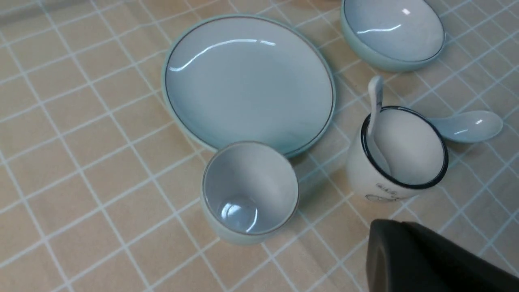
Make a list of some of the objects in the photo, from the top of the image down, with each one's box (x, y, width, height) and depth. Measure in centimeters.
- light blue bowl: [341, 0, 104, 72]; 43.1 cm
- light blue plate: [163, 15, 172, 142]; 38.9 cm
- white ceramic spoon: [366, 75, 25, 99]; 27.3 cm
- white cup: [345, 106, 103, 96]; 33.5 cm
- white ceramic spoon: [428, 110, 75, 33]; 41.0 cm
- white cup: [201, 142, 99, 103]; 32.5 cm

